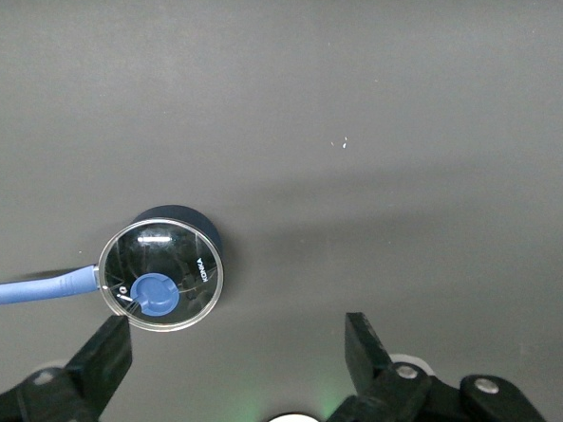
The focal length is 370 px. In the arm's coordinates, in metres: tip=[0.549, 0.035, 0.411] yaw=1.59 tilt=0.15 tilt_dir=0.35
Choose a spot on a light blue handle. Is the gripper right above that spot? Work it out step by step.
Light blue handle: pixel (79, 282)
Going straight down, the gripper lands at: (242, 178)
Gap right in the picture ≈ -0.235 m
Gap up in the picture ≈ -0.131 m
Picture right, in the arm's axes = (cos(yaw), sin(yaw)) = (cos(1.59), sin(1.59)) = (-0.019, 1.000)
Picture up, in the arm's axes = (-sin(yaw), cos(yaw)) = (-1.000, -0.019)
Move = gap right × picture right + gap up × picture up = -0.235 × (-0.019, 1.000) + (-0.131) × (-1.000, -0.019) = (0.135, -0.233) m
Target = tip + move = (0.549, 0.035) + (0.135, -0.233) = (0.684, -0.198) m
Length of the move = √(0.135² + (-0.233)²) = 0.269 m
Lined up (within 0.02 m)? 0.269 ≥ 0.02, so no
